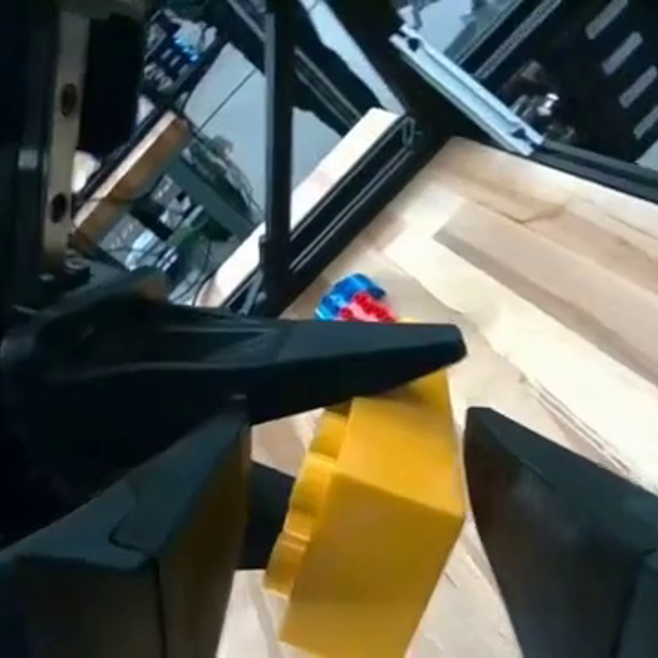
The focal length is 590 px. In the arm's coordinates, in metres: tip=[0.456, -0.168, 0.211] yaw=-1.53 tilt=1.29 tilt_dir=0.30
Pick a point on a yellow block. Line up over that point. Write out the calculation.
Yellow block: pixel (373, 503)
Spot straight below the gripper: (363, 437)
Gap right in the image ≈ 0.010 m
Gap up in the image ≈ -0.024 m
Image right, in the arm's axes = (cos(yaw), sin(yaw)) = (cos(-1.53), sin(-1.53)) = (0.041, -0.999)
Image up, in the arm's axes = (-sin(yaw), cos(yaw)) = (0.999, 0.041)
Move = gap right × image right + gap up × image up = 0.010 × (0.041, -0.999) + (-0.024) × (0.999, 0.041) = (-0.024, -0.011) m
New position = tip + move = (0.456, -0.168) + (-0.024, -0.011) = (0.432, -0.179) m
Distance to move = √((-0.024)² + (-0.011)²) = 0.026 m
Lined up before the move (within 0.02 m)? 0.026 ≥ 0.02, so no
